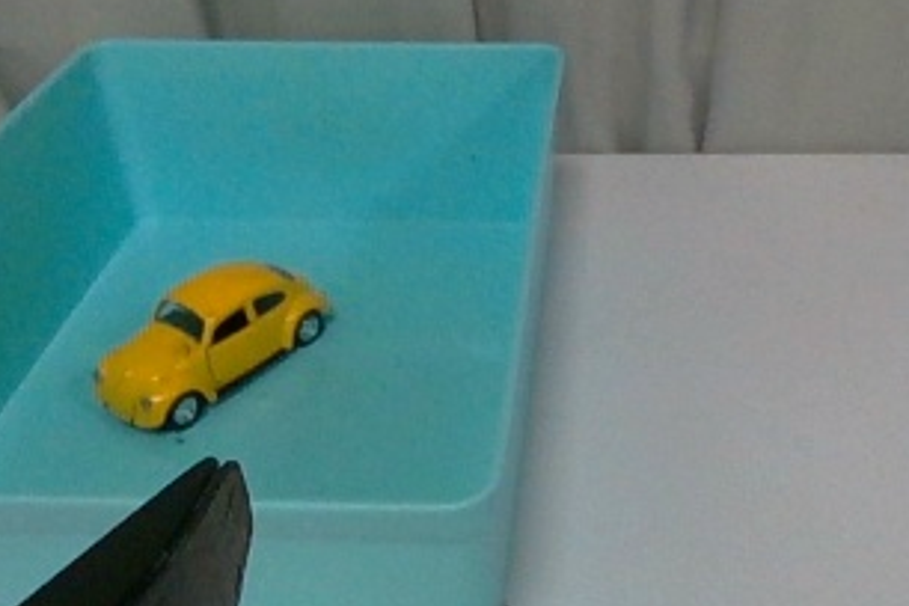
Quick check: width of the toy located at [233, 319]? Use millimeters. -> 44 millimeters
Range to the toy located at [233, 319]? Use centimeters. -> 46.9 centimeters
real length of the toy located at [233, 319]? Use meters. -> 0.091 meters
